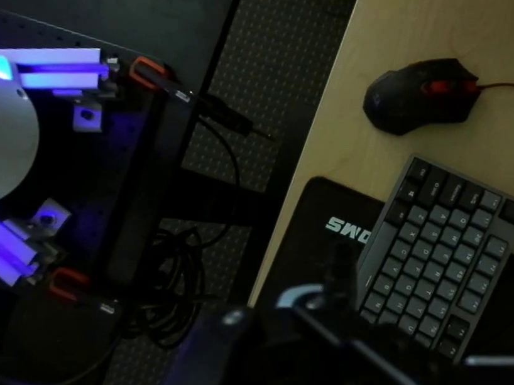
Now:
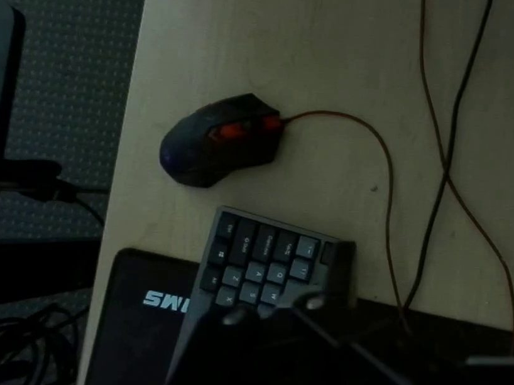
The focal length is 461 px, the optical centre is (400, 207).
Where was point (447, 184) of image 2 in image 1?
out of view
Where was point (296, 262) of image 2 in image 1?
[480, 212]
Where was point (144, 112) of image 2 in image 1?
[352, 61]
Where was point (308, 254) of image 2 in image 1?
[493, 206]
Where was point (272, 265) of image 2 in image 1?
[456, 211]
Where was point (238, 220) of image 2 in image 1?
[430, 166]
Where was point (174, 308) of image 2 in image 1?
[352, 236]
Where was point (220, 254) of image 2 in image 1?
[410, 193]
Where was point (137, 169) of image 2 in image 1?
[338, 110]
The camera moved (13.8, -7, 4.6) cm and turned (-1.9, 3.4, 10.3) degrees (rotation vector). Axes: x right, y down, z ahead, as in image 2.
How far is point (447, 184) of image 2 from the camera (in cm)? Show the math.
In image 1: out of view, so can't triangulate
Depth by eye ≈ 42.9 cm
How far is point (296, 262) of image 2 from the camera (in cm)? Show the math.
In image 1: (480, 212)
Lens distortion: small
Corrected for the turn = (480, 212) rotated by (1.9, -3.4, -10.3) degrees = (451, 185)
Parallax in x = 451 - 296 = 155 px
Pixels from centre = 451 - 400 = 51 px
Depth = (focal length × move right - pixels from centre × move ahead) / parallax = (461 × 13.8 - 51 × 4.6) / 155 = (6361.8 - 234.6) / 155 = 6127.2 / 155 = 39.5 cm
